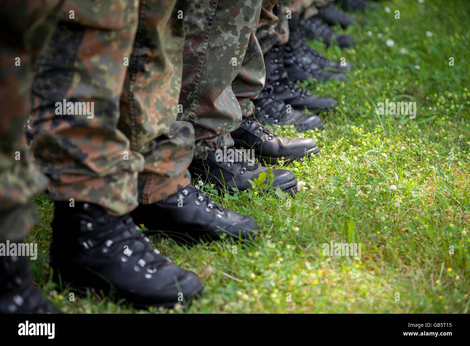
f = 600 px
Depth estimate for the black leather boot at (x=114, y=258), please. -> 112.5 centimetres, roughly.
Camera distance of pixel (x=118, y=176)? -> The camera is 109.4 centimetres from pixel (x=118, y=176).
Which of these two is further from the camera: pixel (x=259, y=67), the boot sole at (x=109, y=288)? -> The more distant is pixel (x=259, y=67).
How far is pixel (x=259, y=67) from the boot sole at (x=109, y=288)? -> Best guess: 77.6 centimetres.
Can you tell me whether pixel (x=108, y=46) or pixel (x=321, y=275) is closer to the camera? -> Pixel (x=108, y=46) is closest.
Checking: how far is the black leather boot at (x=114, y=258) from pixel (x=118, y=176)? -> About 15.7 centimetres.
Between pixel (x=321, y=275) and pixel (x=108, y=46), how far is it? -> Best guess: 59.9 centimetres.
